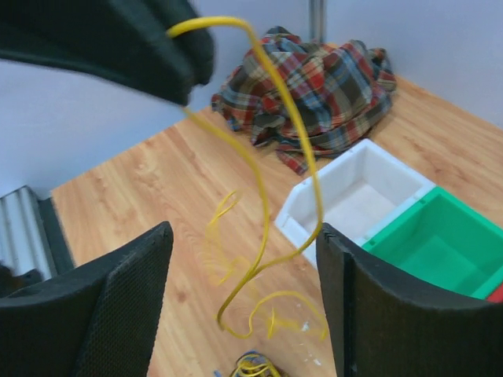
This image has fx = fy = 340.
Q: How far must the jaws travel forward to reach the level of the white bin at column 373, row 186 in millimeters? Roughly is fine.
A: Around 264 millimeters forward.
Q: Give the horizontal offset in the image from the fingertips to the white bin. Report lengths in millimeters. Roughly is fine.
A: Maybe 187 millimeters to the right.
